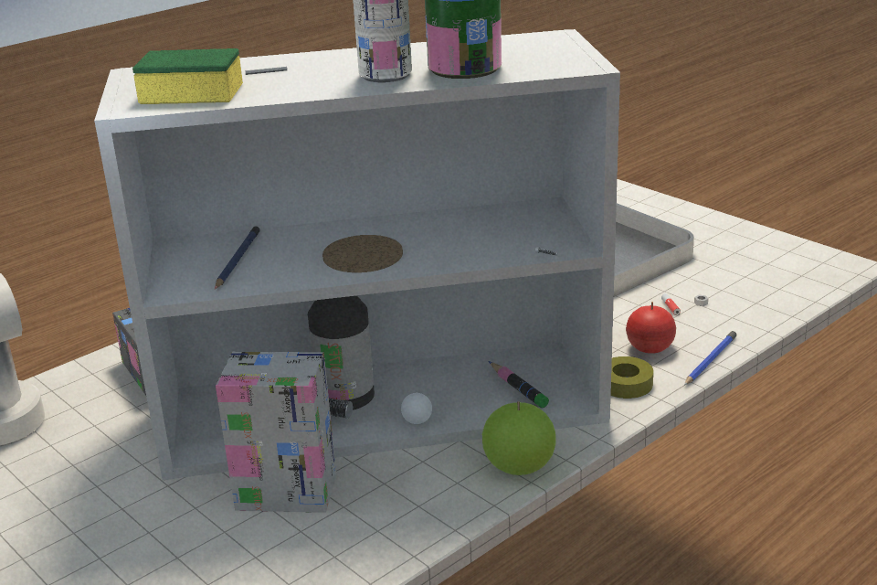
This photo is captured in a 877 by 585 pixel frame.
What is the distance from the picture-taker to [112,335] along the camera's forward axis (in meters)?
2.976

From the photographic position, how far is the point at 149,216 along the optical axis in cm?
129.4

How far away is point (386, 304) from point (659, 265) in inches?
17.39

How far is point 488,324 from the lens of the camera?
1427 millimetres

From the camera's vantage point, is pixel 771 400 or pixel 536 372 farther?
pixel 771 400

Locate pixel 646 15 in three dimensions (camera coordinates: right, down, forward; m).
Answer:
(0.997, -1.326, 5.562)

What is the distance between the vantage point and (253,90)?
1.131 m

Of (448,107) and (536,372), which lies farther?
(536,372)

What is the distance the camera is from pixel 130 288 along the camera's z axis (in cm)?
114.8

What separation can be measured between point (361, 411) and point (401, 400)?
0.050 m

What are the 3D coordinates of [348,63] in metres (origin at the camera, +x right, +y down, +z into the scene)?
(-0.093, -0.236, 1.198)

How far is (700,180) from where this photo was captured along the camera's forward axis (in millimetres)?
3718

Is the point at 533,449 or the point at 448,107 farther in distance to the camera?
the point at 448,107

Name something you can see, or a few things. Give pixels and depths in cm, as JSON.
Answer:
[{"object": "bottle", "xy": [343, 347], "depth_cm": 129.9}, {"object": "ball", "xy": [417, 408], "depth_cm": 128.6}]

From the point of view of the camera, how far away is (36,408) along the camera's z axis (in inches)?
52.95

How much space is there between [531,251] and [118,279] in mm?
2261

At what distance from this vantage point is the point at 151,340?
46.92 inches

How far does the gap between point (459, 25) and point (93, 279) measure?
2.392 m
